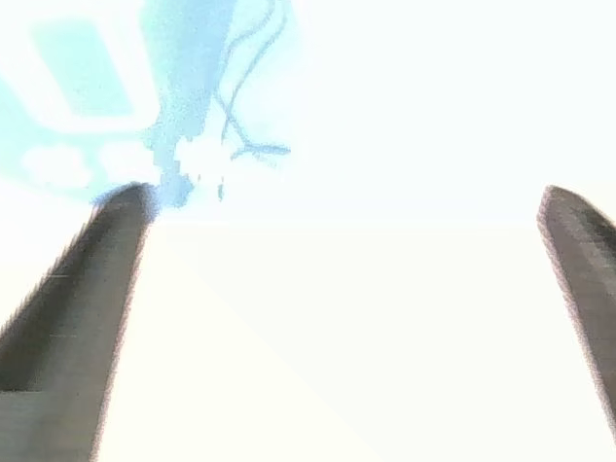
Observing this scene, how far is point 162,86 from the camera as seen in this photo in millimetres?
143

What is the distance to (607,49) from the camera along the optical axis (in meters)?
0.138

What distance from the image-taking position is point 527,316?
22.8 centimetres

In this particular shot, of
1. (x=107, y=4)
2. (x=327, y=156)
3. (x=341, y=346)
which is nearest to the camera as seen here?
(x=107, y=4)

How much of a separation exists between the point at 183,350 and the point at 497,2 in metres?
0.174

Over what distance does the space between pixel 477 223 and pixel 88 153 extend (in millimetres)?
115

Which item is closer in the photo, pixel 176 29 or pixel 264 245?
pixel 176 29

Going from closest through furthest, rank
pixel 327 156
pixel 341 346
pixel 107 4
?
pixel 107 4 < pixel 327 156 < pixel 341 346

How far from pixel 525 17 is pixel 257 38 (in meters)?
0.056

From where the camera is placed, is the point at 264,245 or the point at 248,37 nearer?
the point at 248,37

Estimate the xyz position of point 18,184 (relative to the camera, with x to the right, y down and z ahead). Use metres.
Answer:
(-0.083, -0.013, 0.178)

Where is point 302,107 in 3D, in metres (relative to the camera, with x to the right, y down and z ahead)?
(-0.001, -0.030, 0.151)

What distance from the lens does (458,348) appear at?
0.248 meters

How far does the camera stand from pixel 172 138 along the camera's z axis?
15.9 centimetres

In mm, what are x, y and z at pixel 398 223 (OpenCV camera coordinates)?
(28, -2, 196)

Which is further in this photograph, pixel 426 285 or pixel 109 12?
pixel 426 285

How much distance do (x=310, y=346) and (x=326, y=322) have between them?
0.019 meters

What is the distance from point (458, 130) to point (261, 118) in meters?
0.050

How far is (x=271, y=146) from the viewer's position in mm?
164

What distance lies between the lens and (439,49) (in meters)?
0.138

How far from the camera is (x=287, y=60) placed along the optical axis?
0.455 feet

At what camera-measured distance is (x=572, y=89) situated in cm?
14.9
